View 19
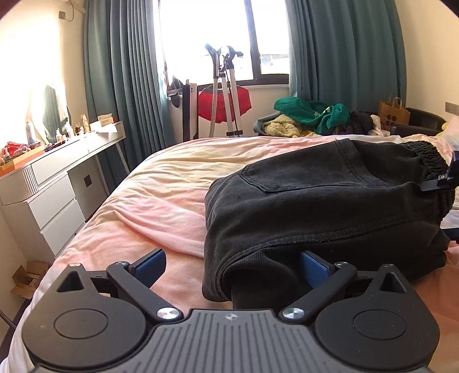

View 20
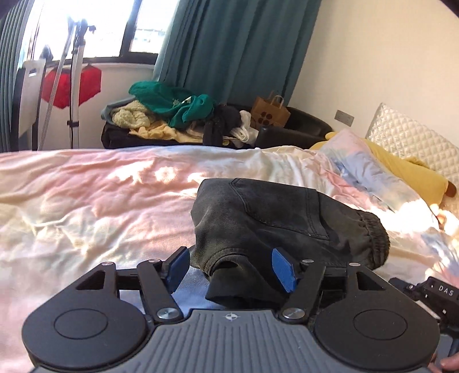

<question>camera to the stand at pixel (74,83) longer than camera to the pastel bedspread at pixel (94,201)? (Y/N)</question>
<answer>Y</answer>
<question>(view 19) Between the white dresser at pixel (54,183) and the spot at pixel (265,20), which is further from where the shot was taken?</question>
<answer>the spot at pixel (265,20)</answer>
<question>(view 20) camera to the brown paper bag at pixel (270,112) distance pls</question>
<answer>1.615 metres</answer>
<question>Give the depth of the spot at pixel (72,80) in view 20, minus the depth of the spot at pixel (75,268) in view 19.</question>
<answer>0.608 metres</answer>
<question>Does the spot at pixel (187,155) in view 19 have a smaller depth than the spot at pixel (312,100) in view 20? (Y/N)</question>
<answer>Y</answer>
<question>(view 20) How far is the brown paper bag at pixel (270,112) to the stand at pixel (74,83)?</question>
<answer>1.410 metres</answer>
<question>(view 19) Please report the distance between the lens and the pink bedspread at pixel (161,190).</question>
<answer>0.456 metres</answer>
